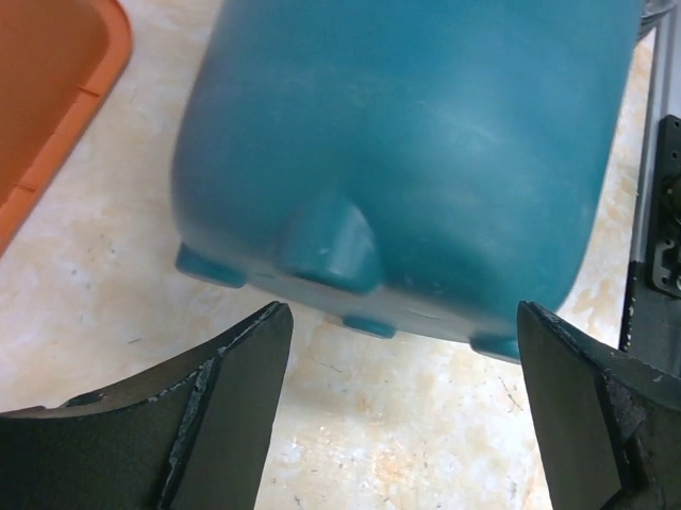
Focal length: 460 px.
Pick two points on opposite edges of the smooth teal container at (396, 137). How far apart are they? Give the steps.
Real span ≈ 16.1 cm
Opposite edges: (188, 109), (600, 184)
Span in the image = sqrt((600 - 188)^2 + (184 - 109)^2) = 419 px
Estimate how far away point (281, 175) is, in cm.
14.8
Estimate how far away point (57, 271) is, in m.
0.28
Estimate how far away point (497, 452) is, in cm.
34.4
